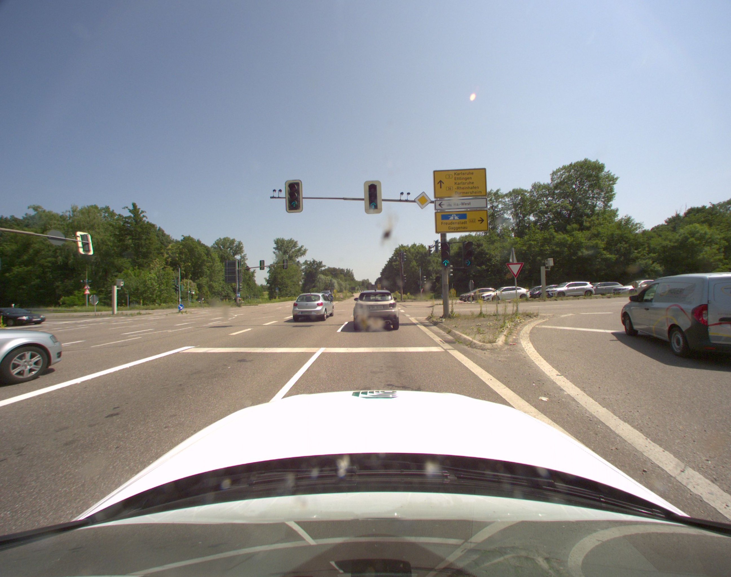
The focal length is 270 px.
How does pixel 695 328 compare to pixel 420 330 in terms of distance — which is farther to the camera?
pixel 420 330

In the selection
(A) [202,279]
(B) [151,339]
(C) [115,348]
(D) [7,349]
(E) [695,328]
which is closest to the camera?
(D) [7,349]

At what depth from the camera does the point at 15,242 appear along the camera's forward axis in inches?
2258

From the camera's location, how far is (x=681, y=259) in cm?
4213

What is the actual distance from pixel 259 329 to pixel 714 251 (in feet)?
200

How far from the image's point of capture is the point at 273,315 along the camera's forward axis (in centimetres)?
1774

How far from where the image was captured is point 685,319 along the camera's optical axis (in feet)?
18.5

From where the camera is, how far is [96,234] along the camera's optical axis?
189ft

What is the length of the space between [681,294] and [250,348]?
33.1 feet

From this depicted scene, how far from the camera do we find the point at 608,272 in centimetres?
4019

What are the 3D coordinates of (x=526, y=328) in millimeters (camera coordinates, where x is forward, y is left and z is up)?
(9770, -5549, -1466)

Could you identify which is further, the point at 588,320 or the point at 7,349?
the point at 588,320

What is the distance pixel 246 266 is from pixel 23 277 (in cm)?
5380

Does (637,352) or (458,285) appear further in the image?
(458,285)

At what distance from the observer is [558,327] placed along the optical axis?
9827mm

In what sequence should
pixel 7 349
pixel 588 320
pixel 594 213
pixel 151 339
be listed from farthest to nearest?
pixel 594 213 → pixel 588 320 → pixel 151 339 → pixel 7 349

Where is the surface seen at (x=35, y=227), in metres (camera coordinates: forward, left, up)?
(68.95, 84.58, 14.82)

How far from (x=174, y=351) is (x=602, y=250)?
50.5m

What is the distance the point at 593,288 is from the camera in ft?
85.1

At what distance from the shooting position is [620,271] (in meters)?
40.4

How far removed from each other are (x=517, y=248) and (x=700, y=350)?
4496 cm

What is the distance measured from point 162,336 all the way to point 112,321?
681 inches

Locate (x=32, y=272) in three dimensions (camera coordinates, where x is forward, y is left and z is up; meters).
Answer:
(56.40, 69.74, 2.96)
